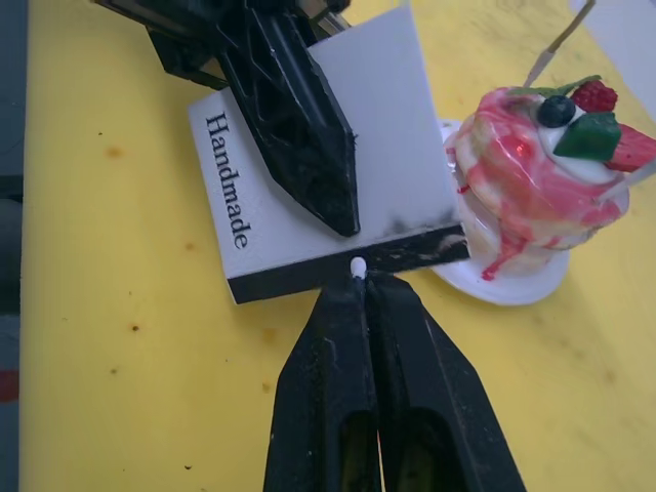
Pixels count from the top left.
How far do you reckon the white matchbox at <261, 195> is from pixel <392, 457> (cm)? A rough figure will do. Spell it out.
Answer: Nine centimetres.
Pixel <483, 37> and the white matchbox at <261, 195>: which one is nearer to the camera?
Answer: The white matchbox at <261, 195>.
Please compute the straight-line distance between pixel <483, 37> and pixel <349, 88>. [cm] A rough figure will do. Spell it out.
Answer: Twenty-nine centimetres.
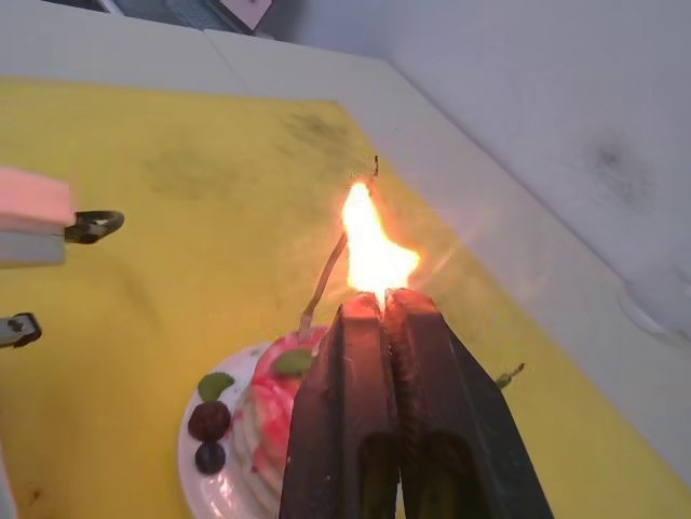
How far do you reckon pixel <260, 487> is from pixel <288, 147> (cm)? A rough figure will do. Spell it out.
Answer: Thirty-three centimetres.
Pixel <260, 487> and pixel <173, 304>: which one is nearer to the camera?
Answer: Pixel <260, 487>.
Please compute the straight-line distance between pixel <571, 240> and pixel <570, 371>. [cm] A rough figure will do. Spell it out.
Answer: Twenty-seven centimetres.
